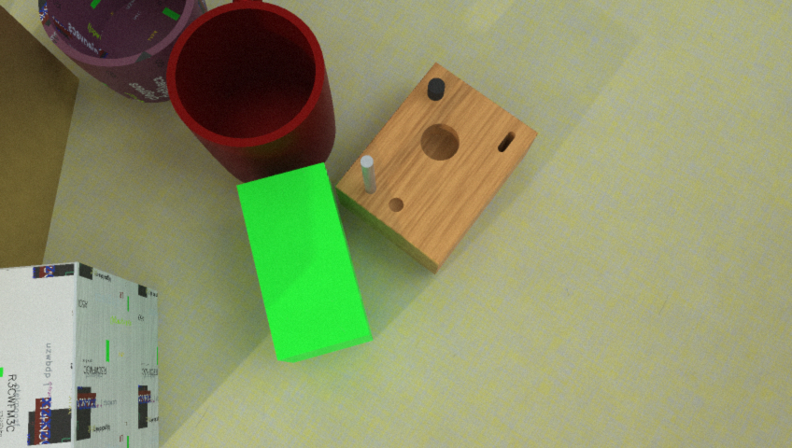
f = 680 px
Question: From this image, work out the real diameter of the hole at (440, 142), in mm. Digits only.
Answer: 20

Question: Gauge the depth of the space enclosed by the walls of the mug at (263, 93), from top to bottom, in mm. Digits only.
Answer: 69

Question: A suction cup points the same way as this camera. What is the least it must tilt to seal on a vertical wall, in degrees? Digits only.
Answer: 77

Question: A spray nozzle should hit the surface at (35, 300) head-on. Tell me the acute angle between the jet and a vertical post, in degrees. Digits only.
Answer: 0

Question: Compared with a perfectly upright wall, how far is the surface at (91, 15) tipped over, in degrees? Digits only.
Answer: 7

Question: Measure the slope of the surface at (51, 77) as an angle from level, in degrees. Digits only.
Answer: 90

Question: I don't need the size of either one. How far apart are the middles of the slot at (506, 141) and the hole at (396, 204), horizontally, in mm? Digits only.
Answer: 65

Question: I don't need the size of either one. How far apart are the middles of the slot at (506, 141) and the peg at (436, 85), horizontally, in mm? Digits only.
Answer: 44

